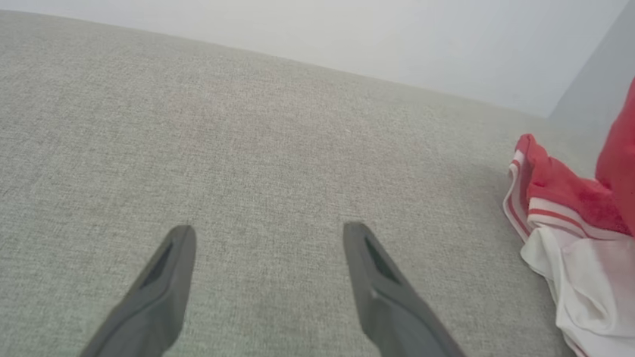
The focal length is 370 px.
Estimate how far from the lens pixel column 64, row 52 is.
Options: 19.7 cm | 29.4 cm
29.4 cm
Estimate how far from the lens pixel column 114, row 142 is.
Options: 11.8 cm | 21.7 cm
21.7 cm
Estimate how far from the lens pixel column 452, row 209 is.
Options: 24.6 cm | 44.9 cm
24.6 cm
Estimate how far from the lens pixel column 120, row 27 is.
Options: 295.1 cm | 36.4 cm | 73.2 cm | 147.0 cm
36.4 cm
